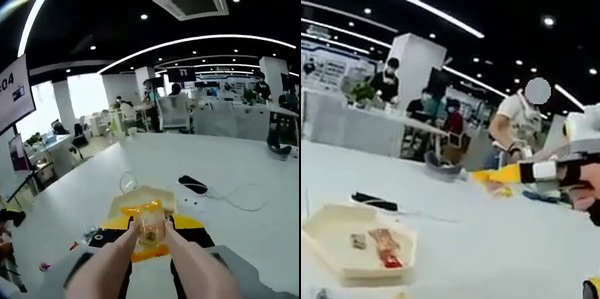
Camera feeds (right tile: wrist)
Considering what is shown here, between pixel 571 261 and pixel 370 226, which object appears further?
pixel 571 261

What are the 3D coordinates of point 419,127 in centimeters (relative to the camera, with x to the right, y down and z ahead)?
(-41.8, -30.6, 346.9)

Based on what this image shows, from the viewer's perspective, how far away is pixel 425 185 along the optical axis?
3.031ft

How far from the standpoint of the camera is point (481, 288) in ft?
1.391

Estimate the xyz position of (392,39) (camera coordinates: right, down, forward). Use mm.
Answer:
(-1435, -2813, 6088)

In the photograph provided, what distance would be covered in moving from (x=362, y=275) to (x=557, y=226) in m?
0.874

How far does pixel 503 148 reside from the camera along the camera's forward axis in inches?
66.18

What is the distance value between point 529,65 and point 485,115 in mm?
1510

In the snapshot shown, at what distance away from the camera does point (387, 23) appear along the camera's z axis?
17.452 ft

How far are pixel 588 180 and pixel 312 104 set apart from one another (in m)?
1.988

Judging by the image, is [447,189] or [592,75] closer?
[447,189]

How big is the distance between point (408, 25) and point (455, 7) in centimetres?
185.1

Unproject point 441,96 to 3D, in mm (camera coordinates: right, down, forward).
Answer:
(-149, -904, 4342)

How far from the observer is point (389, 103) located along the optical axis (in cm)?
410.4

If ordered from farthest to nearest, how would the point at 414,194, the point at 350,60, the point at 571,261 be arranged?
1. the point at 350,60
2. the point at 414,194
3. the point at 571,261

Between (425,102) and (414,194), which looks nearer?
(414,194)

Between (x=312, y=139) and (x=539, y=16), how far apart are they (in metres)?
3.671

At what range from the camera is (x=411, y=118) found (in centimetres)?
428.1

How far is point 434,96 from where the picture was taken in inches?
168.49

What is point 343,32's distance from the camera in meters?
5.846

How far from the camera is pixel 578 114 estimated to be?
1.137 feet

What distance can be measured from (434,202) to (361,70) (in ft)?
20.514

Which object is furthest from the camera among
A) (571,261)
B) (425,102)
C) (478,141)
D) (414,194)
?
(478,141)
